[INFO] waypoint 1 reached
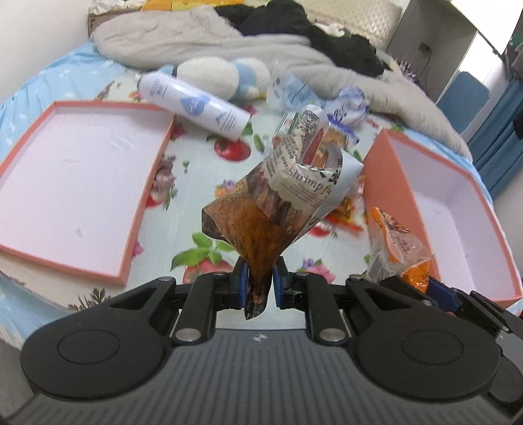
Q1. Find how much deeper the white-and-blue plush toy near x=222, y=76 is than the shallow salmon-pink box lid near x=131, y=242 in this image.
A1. 0.164 m

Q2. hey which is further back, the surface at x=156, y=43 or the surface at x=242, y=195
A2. The surface at x=156, y=43

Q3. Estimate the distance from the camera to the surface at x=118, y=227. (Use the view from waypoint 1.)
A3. 0.286 m

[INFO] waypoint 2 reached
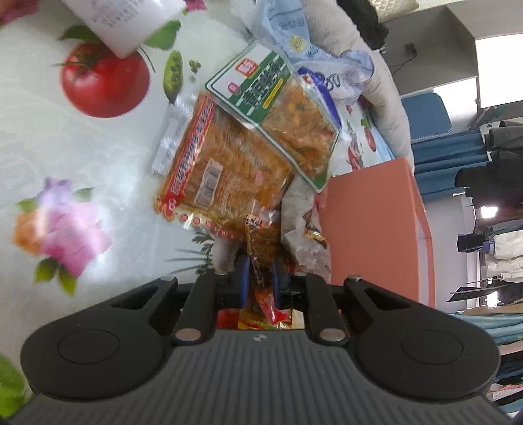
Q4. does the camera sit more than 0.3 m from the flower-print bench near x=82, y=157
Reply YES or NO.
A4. NO

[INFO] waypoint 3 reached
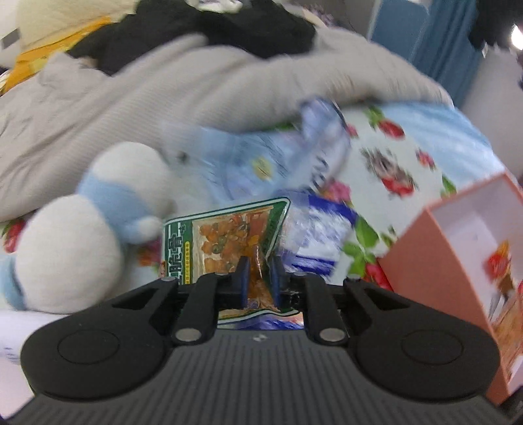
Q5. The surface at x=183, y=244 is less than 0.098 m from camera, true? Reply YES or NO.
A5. NO

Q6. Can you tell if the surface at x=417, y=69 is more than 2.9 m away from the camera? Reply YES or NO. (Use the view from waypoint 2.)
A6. NO

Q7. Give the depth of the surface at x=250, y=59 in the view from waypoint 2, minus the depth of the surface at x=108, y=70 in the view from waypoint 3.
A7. -0.253 m

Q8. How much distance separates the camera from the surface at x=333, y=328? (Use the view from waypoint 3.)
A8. 0.062 m

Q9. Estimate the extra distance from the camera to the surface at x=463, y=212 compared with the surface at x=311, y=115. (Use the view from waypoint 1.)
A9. 0.309 m

